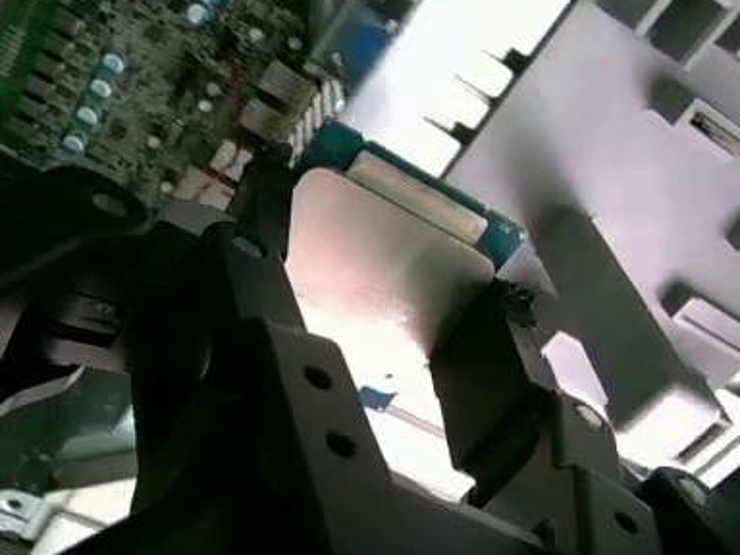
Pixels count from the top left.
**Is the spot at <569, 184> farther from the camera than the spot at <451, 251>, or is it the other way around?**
The spot at <569, 184>

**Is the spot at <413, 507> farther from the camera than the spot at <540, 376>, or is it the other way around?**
The spot at <540, 376>

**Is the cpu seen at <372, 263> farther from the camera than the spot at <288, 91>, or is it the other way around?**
The spot at <288, 91>

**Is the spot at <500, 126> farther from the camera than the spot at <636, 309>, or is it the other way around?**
The spot at <500, 126>

